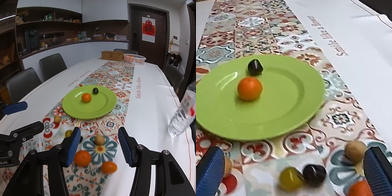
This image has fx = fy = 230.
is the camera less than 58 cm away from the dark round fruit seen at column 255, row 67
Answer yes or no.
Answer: yes
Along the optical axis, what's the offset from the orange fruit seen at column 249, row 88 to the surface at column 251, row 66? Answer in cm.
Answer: about 6.0 cm
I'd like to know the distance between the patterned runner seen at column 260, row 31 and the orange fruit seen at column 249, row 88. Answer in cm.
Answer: about 30.5 cm
